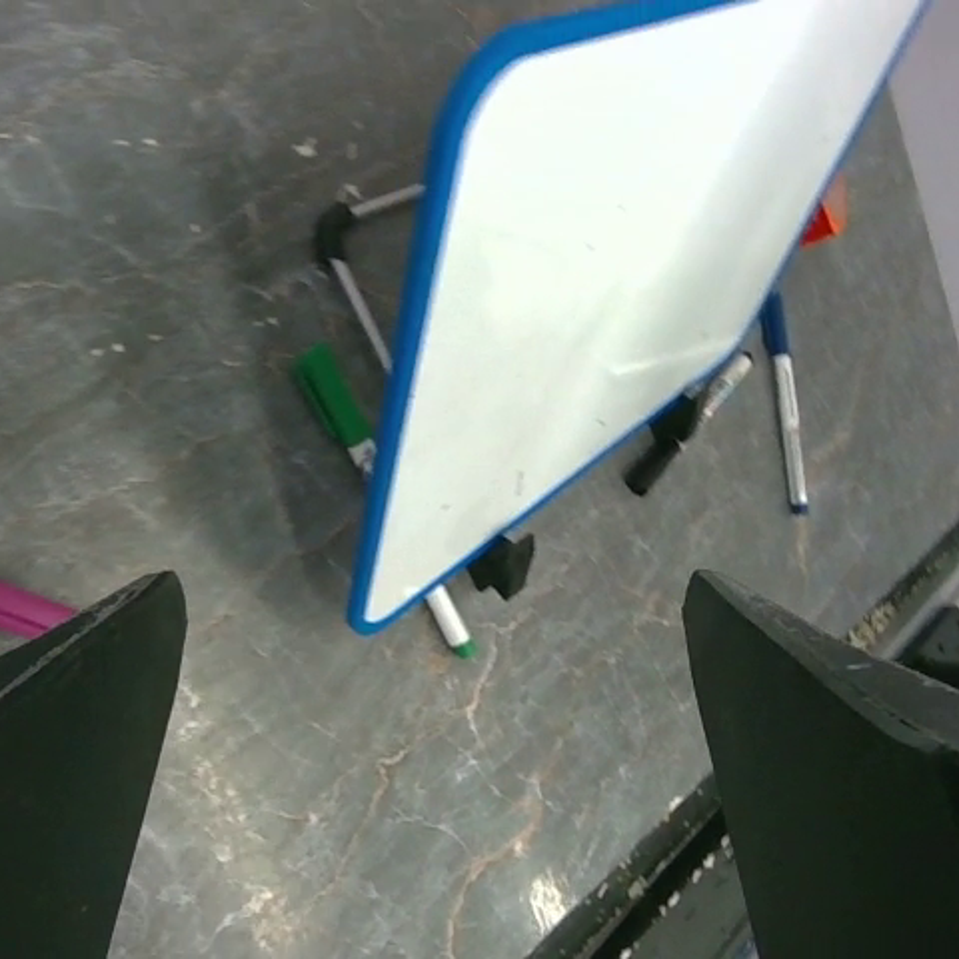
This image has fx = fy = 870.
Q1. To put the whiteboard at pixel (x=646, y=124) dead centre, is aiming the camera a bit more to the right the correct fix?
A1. yes

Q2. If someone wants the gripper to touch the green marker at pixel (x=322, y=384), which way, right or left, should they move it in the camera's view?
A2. left

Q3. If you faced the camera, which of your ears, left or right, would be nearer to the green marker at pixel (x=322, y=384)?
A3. right

